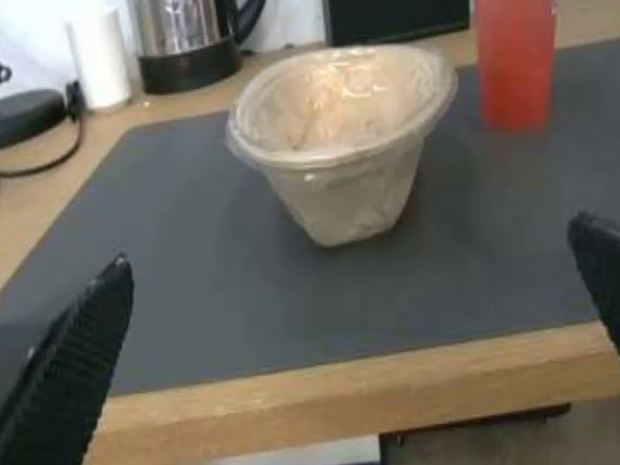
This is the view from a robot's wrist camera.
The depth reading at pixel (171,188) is 439mm.
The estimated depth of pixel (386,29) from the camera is 729mm.
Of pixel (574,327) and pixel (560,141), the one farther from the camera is pixel (560,141).
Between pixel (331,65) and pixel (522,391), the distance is 265mm.
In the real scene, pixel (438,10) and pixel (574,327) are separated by 566mm, point to point.
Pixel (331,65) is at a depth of 425mm.
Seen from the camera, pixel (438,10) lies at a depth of 728mm.
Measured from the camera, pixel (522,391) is 217mm away.
